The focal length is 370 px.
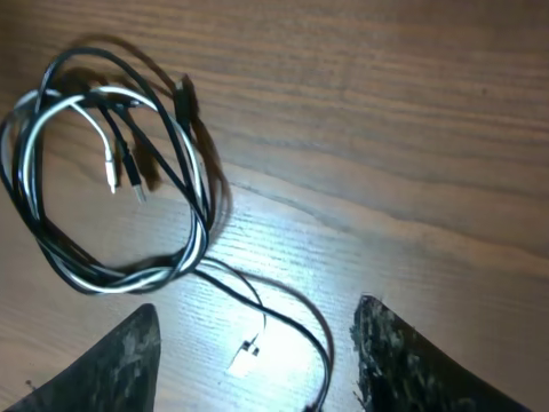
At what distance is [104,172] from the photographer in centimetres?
26.7

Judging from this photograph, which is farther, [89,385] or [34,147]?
[34,147]

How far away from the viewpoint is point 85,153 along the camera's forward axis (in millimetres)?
265

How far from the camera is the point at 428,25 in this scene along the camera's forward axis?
0.20 metres

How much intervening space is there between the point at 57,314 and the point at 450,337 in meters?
0.32

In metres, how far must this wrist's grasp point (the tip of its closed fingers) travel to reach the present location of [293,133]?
0.16

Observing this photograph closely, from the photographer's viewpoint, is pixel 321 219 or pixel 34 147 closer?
pixel 321 219

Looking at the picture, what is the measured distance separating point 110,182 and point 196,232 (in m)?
0.08

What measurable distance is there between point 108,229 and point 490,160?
0.26 meters

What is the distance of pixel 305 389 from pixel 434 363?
9.86 inches

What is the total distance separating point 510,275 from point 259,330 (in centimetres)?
16.8

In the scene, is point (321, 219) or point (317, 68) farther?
point (321, 219)

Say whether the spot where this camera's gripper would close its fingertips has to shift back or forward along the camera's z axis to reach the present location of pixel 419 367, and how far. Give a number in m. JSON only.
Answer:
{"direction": "back", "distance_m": 0.031}

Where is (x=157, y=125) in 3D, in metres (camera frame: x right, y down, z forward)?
(-0.080, -0.055, 0.247)

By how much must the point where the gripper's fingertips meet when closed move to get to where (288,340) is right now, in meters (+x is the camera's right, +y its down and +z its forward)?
(0.017, 0.065, 0.182)

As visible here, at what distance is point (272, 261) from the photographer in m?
0.26

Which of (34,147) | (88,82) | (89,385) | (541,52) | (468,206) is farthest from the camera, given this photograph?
(34,147)

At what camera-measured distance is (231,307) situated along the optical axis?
0.914ft

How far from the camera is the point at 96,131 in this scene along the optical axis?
258mm

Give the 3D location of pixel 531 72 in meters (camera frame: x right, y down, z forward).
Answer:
(0.131, -0.068, 0.198)

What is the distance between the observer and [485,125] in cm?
20.9

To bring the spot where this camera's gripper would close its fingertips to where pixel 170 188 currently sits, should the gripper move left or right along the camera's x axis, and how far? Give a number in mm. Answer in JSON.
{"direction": "left", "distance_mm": 67}

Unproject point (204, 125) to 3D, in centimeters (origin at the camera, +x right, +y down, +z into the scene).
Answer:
(-4.7, -5.3, 24.1)

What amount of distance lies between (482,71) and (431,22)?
0.04 metres

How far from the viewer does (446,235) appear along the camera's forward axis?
0.23 metres

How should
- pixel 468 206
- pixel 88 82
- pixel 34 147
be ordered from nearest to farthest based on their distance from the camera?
pixel 468 206 → pixel 88 82 → pixel 34 147

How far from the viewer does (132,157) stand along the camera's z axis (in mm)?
255
